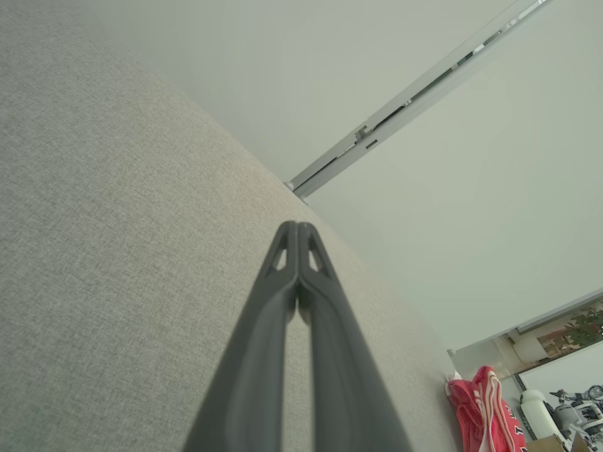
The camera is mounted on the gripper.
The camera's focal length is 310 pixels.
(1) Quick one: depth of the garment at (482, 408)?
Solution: Roughly 462 millimeters
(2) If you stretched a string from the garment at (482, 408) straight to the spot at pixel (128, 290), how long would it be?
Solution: Roughly 516 millimeters
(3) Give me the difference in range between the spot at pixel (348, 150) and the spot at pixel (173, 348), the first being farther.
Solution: Roughly 638 millimeters
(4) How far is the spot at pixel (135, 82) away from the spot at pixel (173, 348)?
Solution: Roughly 295 millimeters
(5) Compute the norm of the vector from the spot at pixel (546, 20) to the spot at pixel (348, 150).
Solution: Roughly 510 millimeters
